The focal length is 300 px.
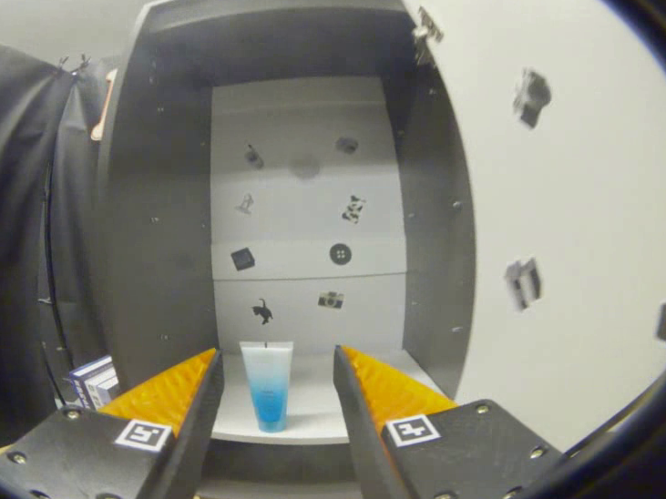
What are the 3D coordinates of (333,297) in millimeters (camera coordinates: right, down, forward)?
(3, 99, 534)

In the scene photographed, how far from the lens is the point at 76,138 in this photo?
0.583 m

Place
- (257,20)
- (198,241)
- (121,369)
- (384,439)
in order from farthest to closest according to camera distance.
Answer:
(198,241), (257,20), (121,369), (384,439)

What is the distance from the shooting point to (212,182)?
510mm

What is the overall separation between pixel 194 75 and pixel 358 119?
32.8cm

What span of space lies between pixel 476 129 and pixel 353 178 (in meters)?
0.299

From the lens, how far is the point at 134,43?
0.214 m

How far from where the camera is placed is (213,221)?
0.511 metres

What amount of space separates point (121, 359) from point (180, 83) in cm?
45.4

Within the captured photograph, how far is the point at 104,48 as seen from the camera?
570 mm

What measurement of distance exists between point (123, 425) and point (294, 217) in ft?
1.593

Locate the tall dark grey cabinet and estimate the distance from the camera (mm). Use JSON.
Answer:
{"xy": [155, 243], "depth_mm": 302}

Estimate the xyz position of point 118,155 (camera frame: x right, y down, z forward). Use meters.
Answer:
(-0.210, -0.108, 0.227)

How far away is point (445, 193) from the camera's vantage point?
1.173 ft

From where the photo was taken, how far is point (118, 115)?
218mm

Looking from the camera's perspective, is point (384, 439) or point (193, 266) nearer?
point (384, 439)

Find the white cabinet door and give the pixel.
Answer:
[565, 198]

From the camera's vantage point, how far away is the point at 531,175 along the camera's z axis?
0.187 m

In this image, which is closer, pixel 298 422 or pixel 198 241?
pixel 298 422
